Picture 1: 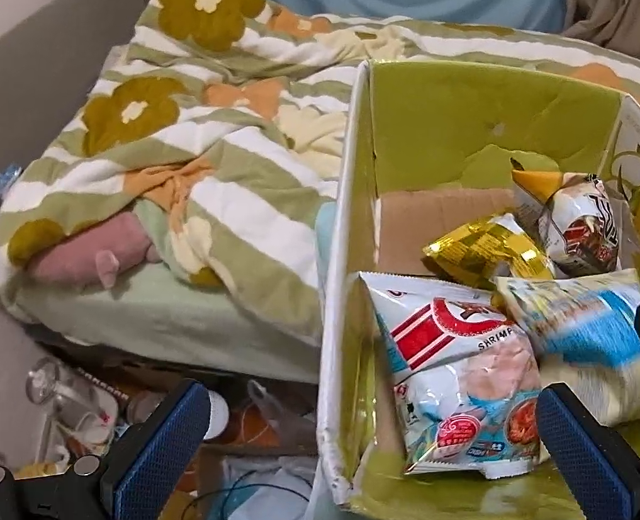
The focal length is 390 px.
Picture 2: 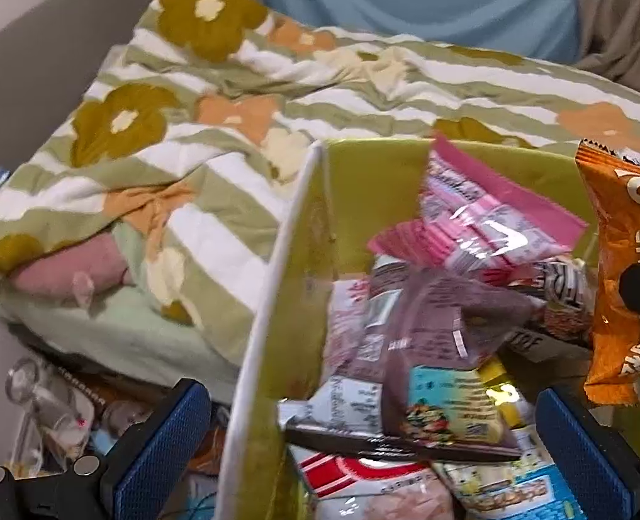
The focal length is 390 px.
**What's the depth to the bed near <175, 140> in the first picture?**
Roughly 683 mm from the viewpoint.

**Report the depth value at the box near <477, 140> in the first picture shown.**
Depth: 321 mm.

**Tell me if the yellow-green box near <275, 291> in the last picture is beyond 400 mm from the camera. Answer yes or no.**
no

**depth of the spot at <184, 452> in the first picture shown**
Close to 93 mm.

